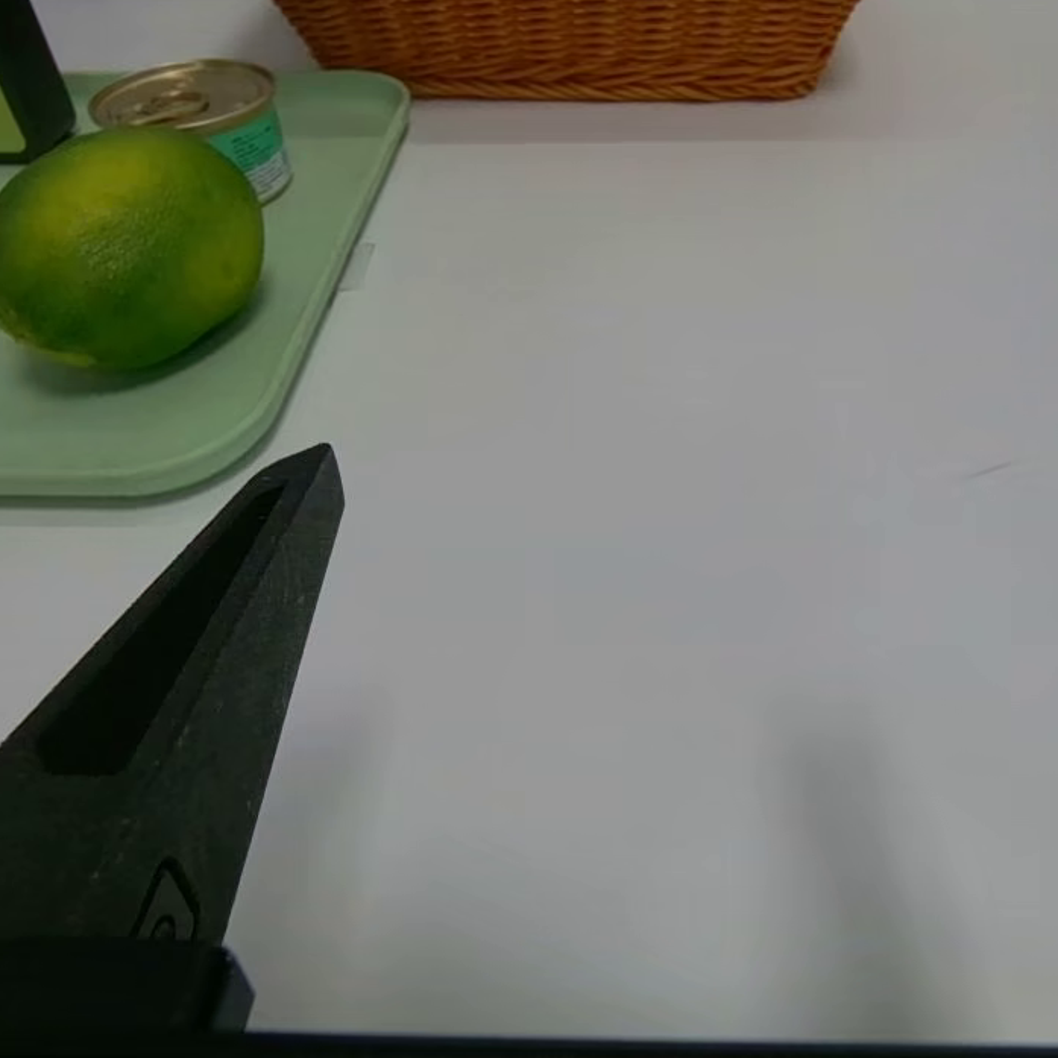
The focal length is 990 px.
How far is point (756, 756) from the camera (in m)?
0.202
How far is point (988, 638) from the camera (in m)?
0.224
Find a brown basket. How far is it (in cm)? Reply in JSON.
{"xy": [483, 31], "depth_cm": 42.1}
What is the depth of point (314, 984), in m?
0.170
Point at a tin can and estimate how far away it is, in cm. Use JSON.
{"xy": [201, 96], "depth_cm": 36.0}
